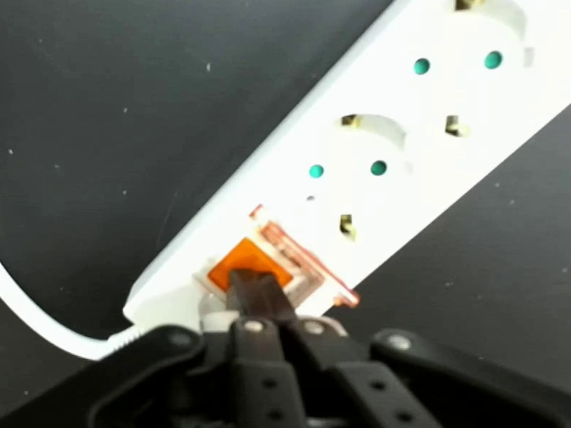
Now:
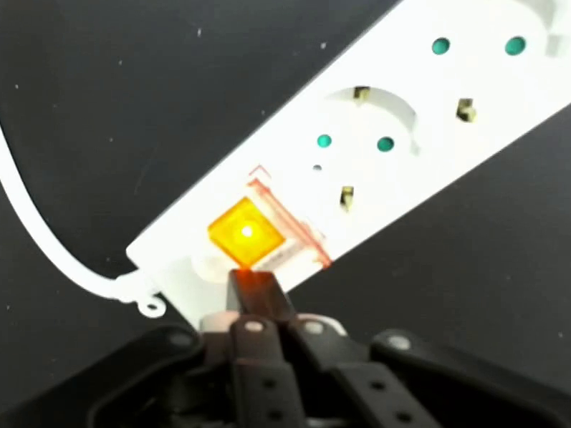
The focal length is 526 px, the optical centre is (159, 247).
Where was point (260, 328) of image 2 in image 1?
on the gripper
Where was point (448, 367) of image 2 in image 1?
on the gripper
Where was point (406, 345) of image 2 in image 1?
on the gripper
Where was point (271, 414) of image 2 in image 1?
on the gripper
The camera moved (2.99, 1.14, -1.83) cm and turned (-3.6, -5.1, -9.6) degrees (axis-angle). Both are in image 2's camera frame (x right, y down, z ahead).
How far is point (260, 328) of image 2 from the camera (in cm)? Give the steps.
In image 1: it moves with the camera, so can't triangulate
Depth by eye ≈ 12.7 cm
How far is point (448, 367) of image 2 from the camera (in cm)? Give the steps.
In image 1: it moves with the camera, so can't triangulate
Depth by eye ≈ 11.1 cm
